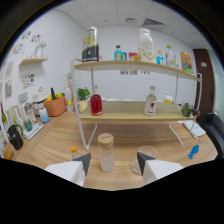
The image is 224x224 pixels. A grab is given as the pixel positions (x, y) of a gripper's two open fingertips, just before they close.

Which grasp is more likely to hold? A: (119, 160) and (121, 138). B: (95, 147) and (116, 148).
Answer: B

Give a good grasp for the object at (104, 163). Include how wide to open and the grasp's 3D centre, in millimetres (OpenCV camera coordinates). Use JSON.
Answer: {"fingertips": [[94, 147], [117, 146]], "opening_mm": 59, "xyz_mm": [-16, 90, 215]}

